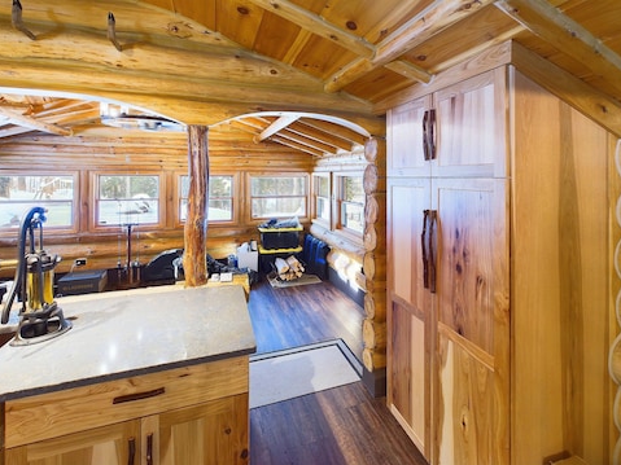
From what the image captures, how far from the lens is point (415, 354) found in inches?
81.8

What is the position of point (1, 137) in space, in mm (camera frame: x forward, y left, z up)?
(5269, 4761, 1464)

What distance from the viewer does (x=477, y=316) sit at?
61.7 inches

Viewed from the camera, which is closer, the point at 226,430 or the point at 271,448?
the point at 226,430

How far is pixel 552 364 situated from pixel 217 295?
179cm

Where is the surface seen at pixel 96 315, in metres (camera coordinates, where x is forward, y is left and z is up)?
(1.69, 1.07, -0.42)

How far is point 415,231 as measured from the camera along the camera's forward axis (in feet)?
6.77

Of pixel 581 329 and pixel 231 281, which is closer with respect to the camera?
pixel 581 329

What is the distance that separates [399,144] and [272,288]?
12.8ft

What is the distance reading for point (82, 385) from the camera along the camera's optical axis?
115 centimetres

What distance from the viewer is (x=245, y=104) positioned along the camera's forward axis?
2.27 m

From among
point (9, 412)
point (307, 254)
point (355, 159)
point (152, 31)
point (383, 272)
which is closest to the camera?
point (9, 412)

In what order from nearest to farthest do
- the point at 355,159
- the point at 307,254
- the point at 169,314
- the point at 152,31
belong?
the point at 169,314, the point at 152,31, the point at 355,159, the point at 307,254

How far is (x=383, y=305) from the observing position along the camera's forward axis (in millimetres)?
2695

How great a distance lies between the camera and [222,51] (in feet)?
7.28

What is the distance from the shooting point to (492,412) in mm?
1482

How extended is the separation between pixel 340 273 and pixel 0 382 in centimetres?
453

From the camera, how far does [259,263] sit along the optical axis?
20.9 feet

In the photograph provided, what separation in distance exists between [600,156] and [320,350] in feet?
9.21

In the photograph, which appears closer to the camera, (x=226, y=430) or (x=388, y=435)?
(x=226, y=430)

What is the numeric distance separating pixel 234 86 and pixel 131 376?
1.82m

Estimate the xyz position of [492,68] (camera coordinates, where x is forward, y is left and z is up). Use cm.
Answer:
(143, -81, 73)

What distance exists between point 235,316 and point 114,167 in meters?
5.44
